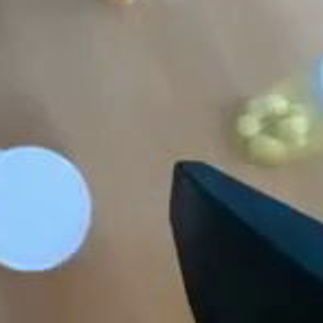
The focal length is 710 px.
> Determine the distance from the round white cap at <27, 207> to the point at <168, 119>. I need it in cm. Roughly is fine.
They're about 8 centimetres apart.
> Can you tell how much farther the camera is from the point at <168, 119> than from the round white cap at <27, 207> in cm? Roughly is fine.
Looks like 8 centimetres.
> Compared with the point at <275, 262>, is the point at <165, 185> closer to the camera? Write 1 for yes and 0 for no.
0
